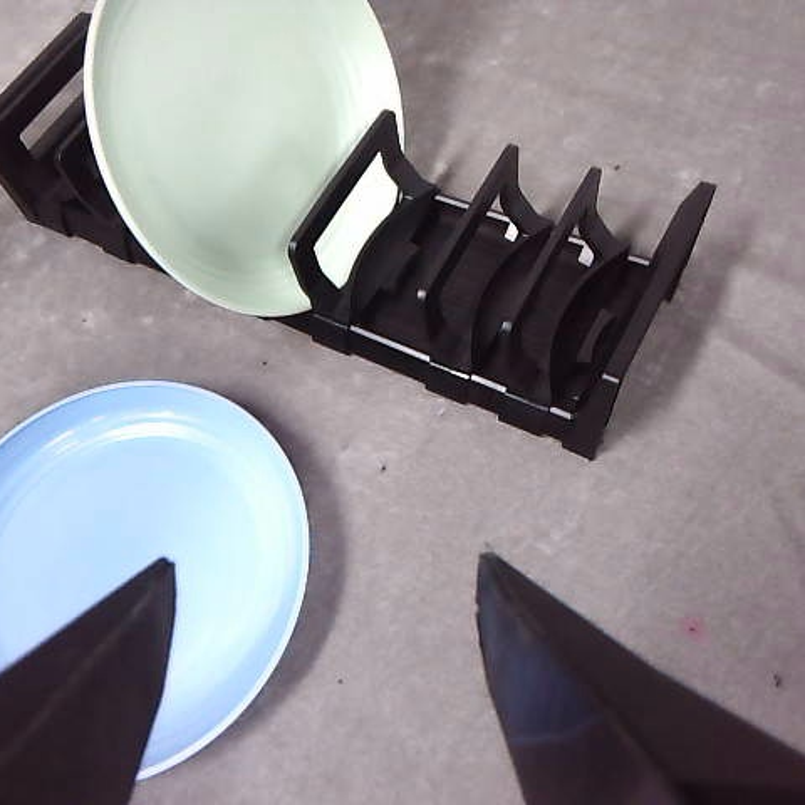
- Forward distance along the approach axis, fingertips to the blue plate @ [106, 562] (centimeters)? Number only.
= 22.9
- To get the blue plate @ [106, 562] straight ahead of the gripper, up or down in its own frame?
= down
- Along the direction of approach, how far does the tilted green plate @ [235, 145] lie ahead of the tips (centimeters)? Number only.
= 32.2
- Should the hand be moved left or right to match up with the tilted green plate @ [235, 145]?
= left
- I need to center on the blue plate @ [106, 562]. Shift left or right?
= left
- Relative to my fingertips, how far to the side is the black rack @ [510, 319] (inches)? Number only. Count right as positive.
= +3.3
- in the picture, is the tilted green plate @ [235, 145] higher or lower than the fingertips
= Higher
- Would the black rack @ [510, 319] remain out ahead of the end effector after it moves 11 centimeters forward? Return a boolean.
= True
